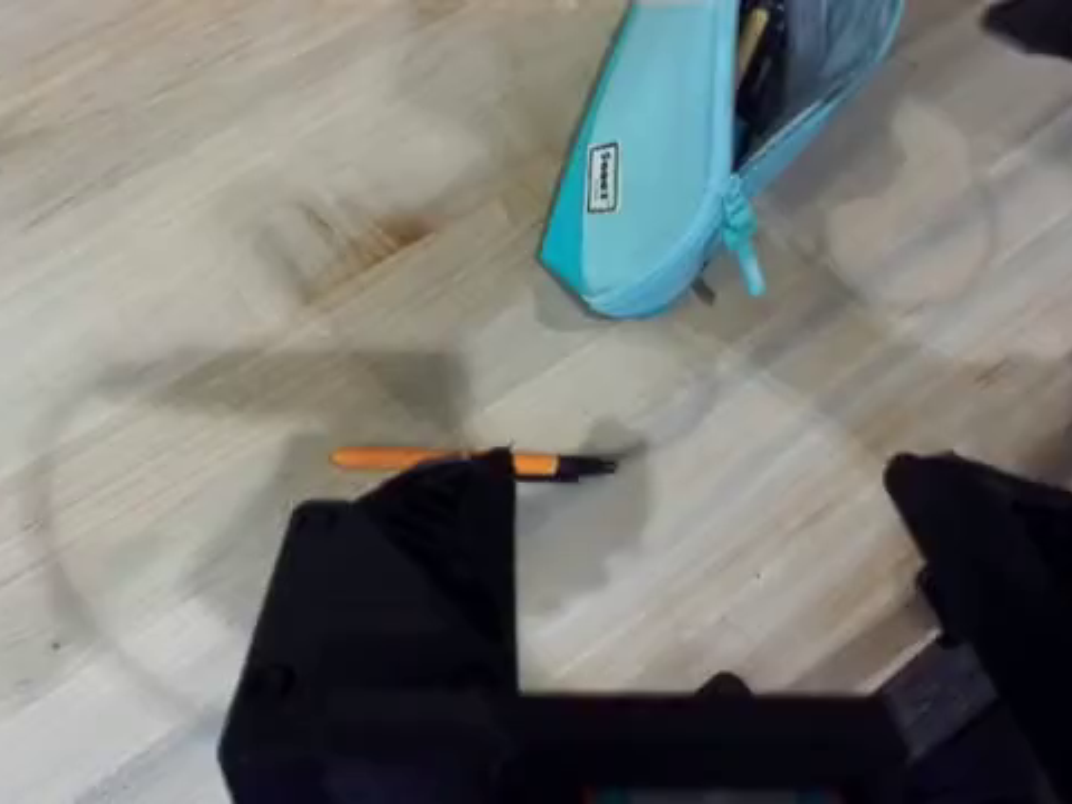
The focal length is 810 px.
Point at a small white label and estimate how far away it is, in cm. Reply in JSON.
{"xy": [601, 193], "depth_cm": 39.5}
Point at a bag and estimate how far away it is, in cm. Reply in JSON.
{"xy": [651, 197], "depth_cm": 37.6}
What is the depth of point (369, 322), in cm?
40.8
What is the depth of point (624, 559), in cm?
44.2
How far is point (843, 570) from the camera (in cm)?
47.7
